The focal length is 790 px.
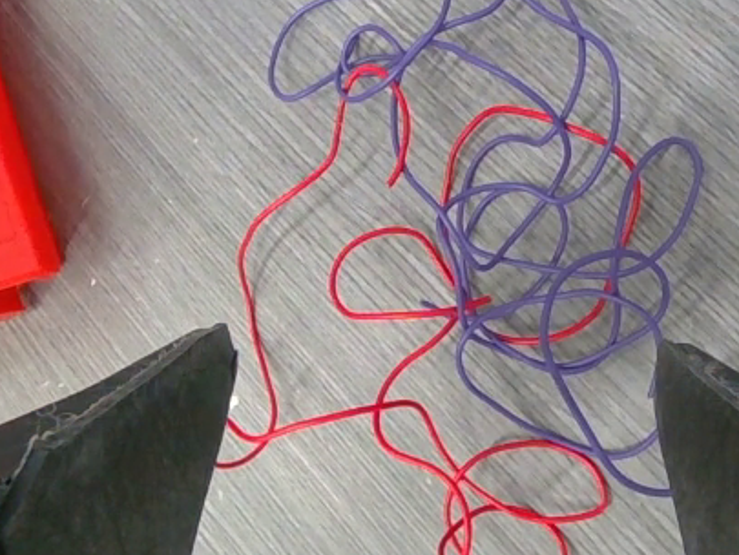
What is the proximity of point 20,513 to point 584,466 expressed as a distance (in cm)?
18.1

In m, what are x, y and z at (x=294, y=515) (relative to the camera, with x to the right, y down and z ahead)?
(-0.026, 0.086, 0.290)

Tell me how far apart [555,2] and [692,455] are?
0.146 meters

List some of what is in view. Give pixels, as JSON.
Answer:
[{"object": "red cable", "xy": [395, 369]}, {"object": "purple cable", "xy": [535, 188]}]

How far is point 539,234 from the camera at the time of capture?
23.1cm

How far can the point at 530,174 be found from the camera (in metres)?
0.230

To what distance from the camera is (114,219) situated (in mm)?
321

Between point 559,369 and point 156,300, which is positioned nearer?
point 559,369

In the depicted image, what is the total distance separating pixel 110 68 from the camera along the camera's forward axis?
313 millimetres

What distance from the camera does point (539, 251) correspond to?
23.1cm

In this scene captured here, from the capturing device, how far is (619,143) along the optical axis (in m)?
0.215

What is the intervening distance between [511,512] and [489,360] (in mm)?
46

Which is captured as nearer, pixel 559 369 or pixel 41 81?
pixel 559 369

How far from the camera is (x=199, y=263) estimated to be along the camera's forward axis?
301 mm

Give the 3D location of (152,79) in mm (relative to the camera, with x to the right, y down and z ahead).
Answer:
(-80, -74, 303)

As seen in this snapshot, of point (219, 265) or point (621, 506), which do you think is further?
point (219, 265)

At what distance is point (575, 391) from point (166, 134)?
0.177m

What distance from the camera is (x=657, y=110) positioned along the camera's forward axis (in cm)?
20.9
